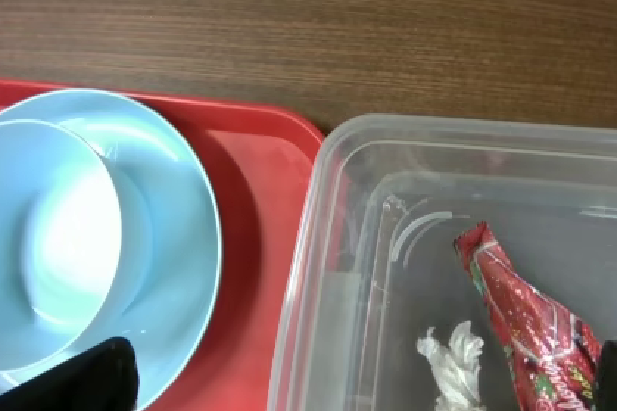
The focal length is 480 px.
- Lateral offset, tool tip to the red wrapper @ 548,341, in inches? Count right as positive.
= +3.2
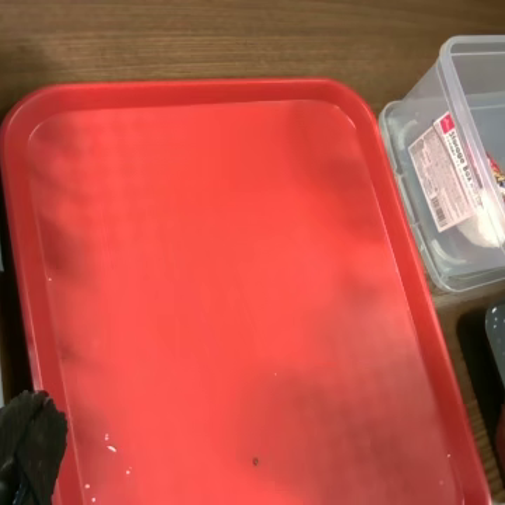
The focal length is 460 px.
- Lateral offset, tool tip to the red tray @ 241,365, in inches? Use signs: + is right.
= -1.1
